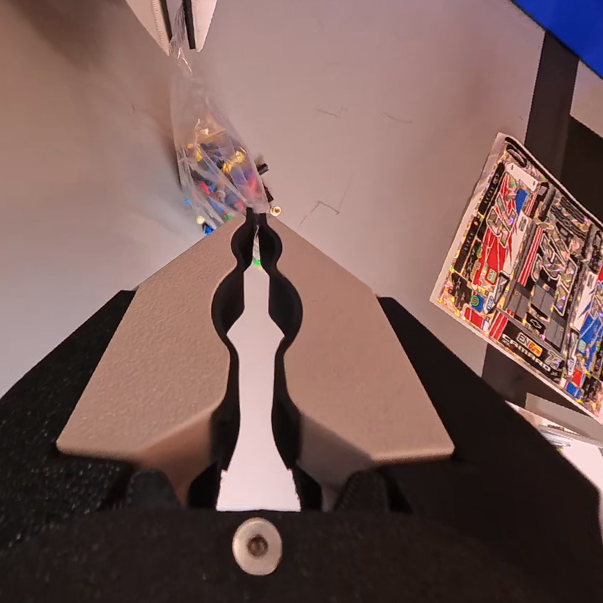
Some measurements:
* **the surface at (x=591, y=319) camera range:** 392 mm
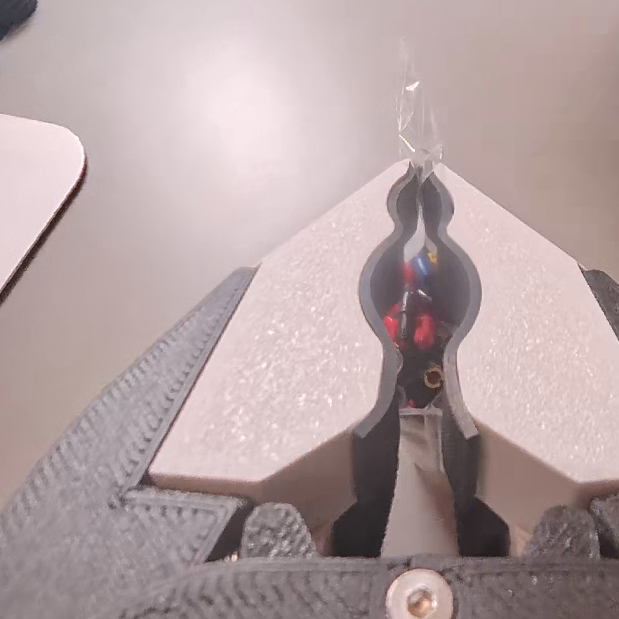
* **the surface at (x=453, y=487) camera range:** 190 mm
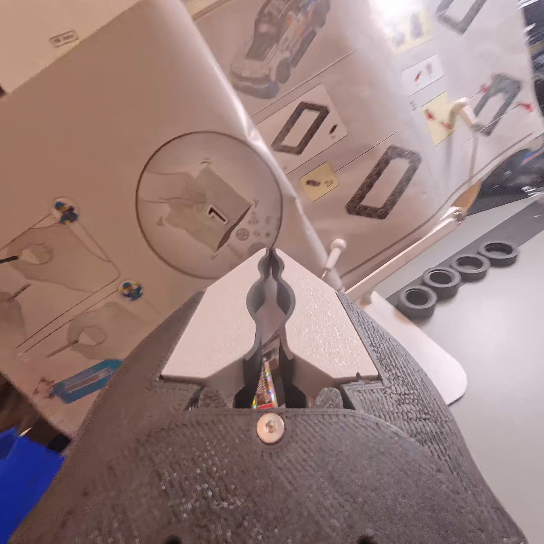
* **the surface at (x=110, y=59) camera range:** 105 mm
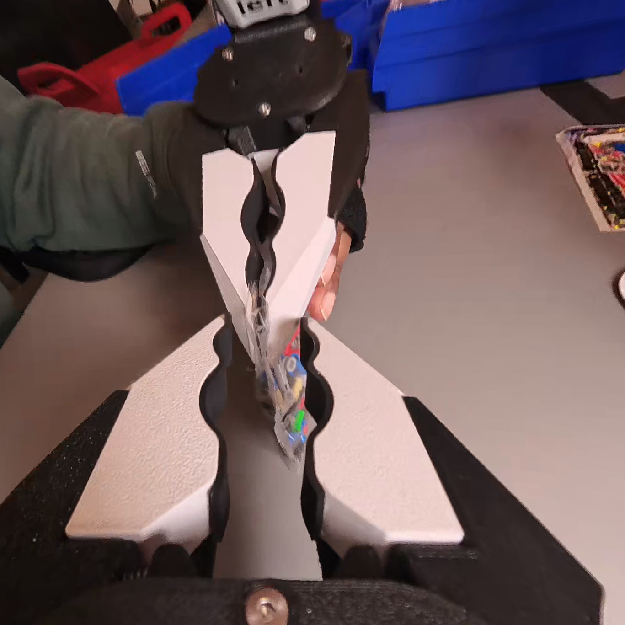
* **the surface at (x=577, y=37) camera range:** 480 mm
